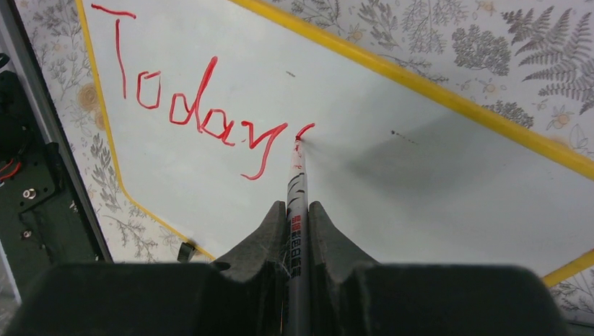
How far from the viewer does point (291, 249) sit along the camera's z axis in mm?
115

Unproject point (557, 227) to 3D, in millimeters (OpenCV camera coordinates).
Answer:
(125, 29, 147)

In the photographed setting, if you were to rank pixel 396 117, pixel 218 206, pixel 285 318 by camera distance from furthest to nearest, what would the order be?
pixel 218 206 → pixel 396 117 → pixel 285 318

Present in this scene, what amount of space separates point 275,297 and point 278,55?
13.0 centimetres

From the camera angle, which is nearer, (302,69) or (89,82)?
(302,69)

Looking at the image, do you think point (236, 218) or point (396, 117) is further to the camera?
point (236, 218)

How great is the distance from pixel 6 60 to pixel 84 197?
0.662ft

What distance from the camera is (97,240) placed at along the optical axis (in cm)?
41.9

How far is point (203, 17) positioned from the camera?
0.179 meters

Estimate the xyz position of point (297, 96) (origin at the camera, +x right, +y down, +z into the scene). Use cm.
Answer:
(0.0, -4.1, 18.0)

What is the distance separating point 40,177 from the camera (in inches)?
16.56

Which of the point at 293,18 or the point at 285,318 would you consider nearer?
the point at 285,318

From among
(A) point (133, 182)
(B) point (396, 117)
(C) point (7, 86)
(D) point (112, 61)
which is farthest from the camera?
(C) point (7, 86)

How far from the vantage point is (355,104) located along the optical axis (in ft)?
0.538

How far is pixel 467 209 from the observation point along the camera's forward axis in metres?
0.165

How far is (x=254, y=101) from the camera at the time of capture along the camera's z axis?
0.647 feet

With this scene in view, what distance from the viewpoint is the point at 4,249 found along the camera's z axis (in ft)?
1.391

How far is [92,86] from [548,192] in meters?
0.508

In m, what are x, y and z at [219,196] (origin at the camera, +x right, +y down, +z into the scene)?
(-0.068, 0.025, 0.275)

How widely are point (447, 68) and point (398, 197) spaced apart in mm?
246

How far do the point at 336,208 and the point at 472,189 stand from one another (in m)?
0.085

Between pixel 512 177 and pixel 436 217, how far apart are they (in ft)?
0.149

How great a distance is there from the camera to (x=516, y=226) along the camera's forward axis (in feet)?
0.514
